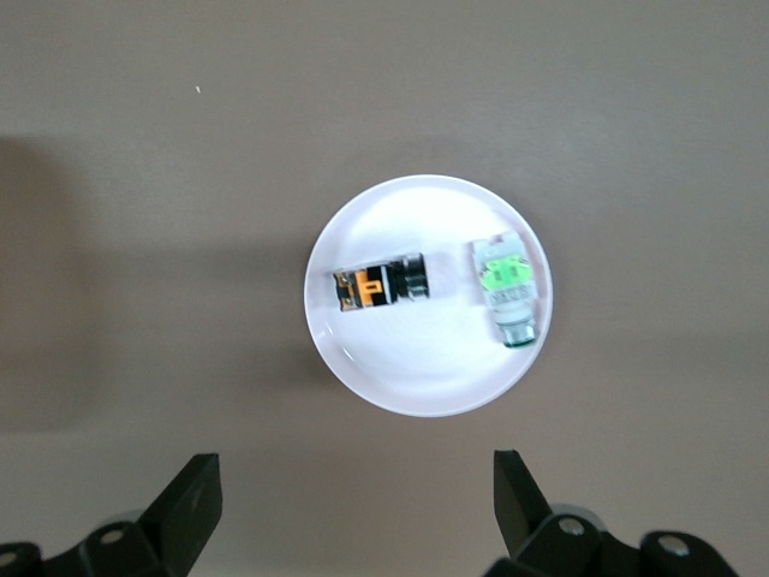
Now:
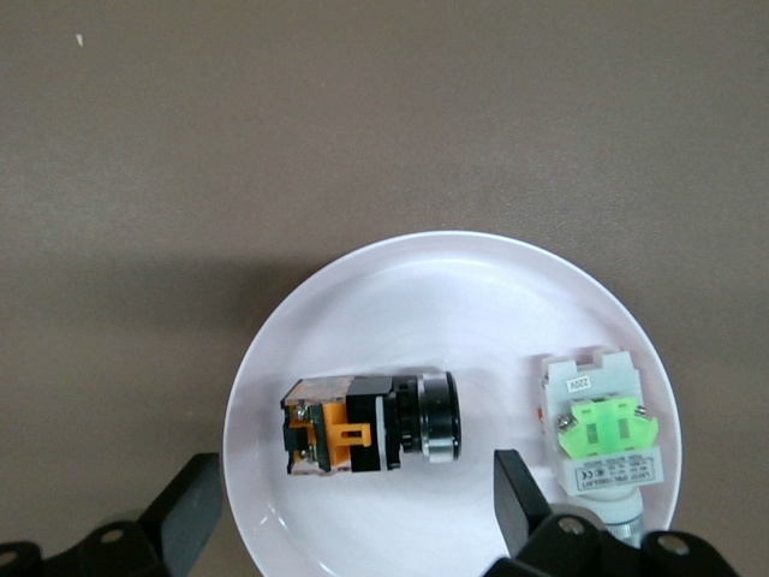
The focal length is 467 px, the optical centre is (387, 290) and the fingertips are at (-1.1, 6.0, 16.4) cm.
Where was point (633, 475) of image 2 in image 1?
[521, 296]
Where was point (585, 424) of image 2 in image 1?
[493, 271]
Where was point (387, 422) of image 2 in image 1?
[389, 279]
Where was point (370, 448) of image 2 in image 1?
[381, 294]
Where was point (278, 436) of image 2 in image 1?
[333, 295]
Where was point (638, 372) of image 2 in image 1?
[524, 242]
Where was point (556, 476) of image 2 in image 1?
[484, 304]
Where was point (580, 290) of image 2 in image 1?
[490, 201]
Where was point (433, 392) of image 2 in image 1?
[412, 263]
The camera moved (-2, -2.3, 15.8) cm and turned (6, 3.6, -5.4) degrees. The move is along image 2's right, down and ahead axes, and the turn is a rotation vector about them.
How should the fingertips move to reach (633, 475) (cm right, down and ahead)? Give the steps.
In image 1: (521, 296)
Lens distortion: small
Without the rotation = (521, 296) rotated by (-6, -3.6, 5.4) degrees = (487, 356)
Disparity in x = 487 - 633 = -146 px
Pixels from centre = 487 - 387 = 100 px
Depth = (focal length · move right - pixels from centre · move ahead) / disparity = (467 · (-2) - 100 · 15.8) / (-146) = (-934 - 1580) / (-146) = -2514 / (-146) = 17.2 cm
Right of the camera ≈ 9.2 cm
Down from the camera ≈ 6.9 cm
Offset = (right, down, depth) - fingertips = (9.2, 6.9, 17.2) - (-1.1, 6.0, 16.4) = (10.3, 0.9, 0.8) cm
Would closing now pinch that exact spot? no
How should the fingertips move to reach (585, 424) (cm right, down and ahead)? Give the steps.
In image 1: (493, 271)
Lens distortion: small
Without the rotation = (493, 271) rotated by (-6, -3.6, 5.4) degrees = (462, 328)
Disparity in x = 462 - 585 = -123 px
Pixels from centre = 462 - 387 = 75 px
Depth = (focal length · move right - pixels from centre · move ahead) / disparity = (467 · (-2) - 75 · 15.8) / (-123) = (-934 - 1185) / (-123) = -2119 / (-123) = 17.2 cm
Right of the camera = (x - centre x) · depth / focal length = (585 - 387) · 17.2 / 467 = 7.3 cm
Down from the camera = (y - centre y) · depth / focal length = (424 - 290) · 17.2 / 467 = 4.9 cm
Offset = (right, down, depth) - fingertips = (7.3, 4.9, 17.2) - (-1.1, 6.0, 16.4) = (8.4, -1.1, 0.8) cm
Would closing now pinch that exact spot? no
